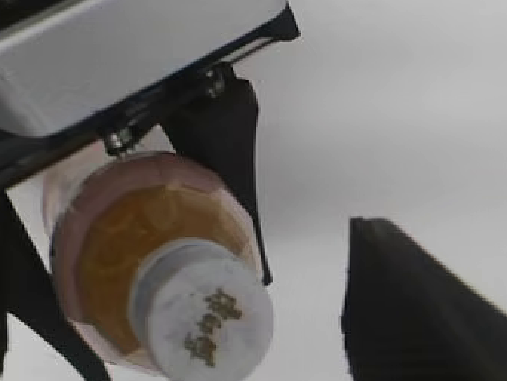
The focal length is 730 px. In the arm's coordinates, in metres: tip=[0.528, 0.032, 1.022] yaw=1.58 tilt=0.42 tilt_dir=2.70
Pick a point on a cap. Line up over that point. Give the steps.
Cap: pixel (200, 332)
Where the gripper would land: (118, 199)
Gap right in the picture ≈ 0.012 m
Gap up in the picture ≈ -0.022 m
Picture right, in the arm's axes = (cos(yaw), sin(yaw)) = (cos(1.58), sin(1.58)) = (-0.009, 1.000)
Picture up, in the arm's axes = (-sin(yaw), cos(yaw)) = (-1.000, -0.009)
Move = gap right × picture right + gap up × picture up = 0.012 × (-0.009, 1.000) + (-0.022) × (-1.000, -0.009) = (0.022, 0.012) m
Target = tip + move = (0.528, 0.032) + (0.022, 0.012) = (0.550, 0.044) m
Length of the move = √(0.022² + 0.012²) = 0.025 m
Lined up to begin with (within 0.02 m)? 0.025 ≥ 0.02, so no
